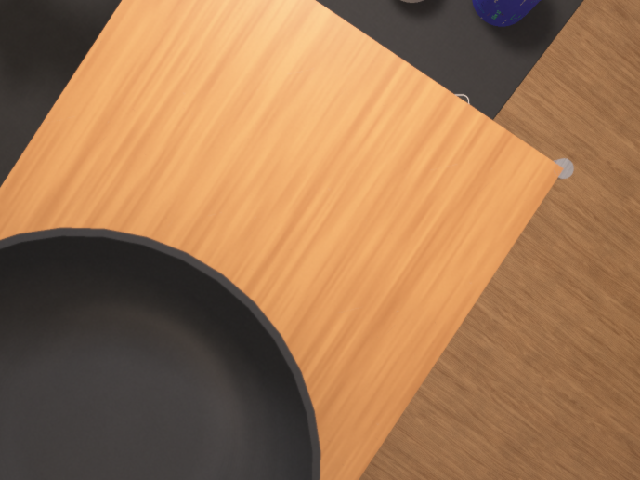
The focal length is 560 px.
pixel [180, 369] camera distance = 9.2 inches
measured depth of pixel [527, 83] = 67.4 inches
pixel [452, 138] depth estimate = 9.4 inches
measured depth of pixel [197, 13] = 9.2 inches
dist pixel [83, 161] to pixel [527, 83] = 67.4 inches
pixel [44, 340] camera depth = 9.1 inches
